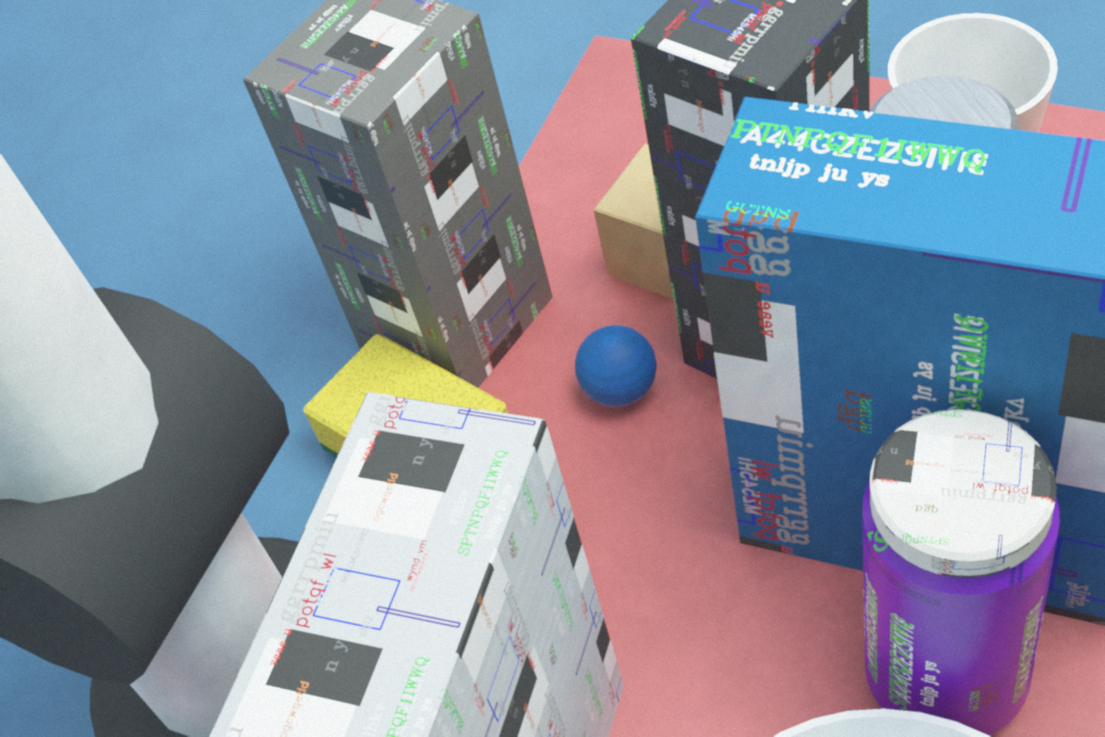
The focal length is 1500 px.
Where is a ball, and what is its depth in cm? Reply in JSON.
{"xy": [615, 366], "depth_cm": 70.6}
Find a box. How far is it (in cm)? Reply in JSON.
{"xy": [407, 177], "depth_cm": 64.1}
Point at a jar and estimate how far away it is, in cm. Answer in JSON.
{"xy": [956, 567], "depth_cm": 49.6}
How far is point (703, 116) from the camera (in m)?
0.589
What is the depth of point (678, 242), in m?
0.667
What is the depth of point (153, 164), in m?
0.908
